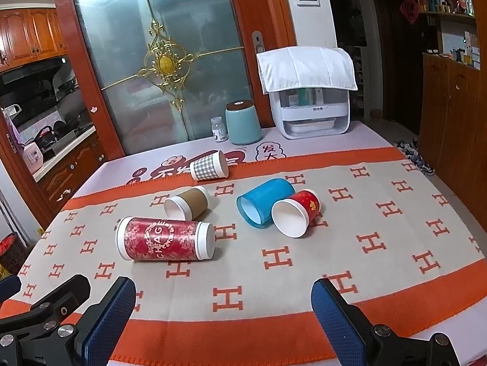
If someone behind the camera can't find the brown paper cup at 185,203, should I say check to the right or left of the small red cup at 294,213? Left.
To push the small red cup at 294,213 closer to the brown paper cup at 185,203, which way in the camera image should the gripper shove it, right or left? Left.
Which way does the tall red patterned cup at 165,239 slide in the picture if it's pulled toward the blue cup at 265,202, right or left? Right.
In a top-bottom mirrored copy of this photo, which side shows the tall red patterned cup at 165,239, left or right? Left.
